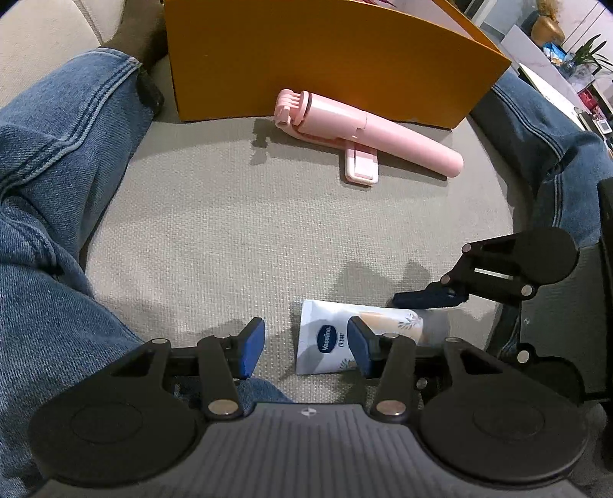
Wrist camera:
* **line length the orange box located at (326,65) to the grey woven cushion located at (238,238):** 13.8 cm.
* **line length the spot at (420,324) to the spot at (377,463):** 15.9 cm.
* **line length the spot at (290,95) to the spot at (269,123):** 4.2 cm.
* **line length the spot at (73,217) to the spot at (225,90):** 13.5 cm.
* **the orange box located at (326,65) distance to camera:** 17.1 cm.
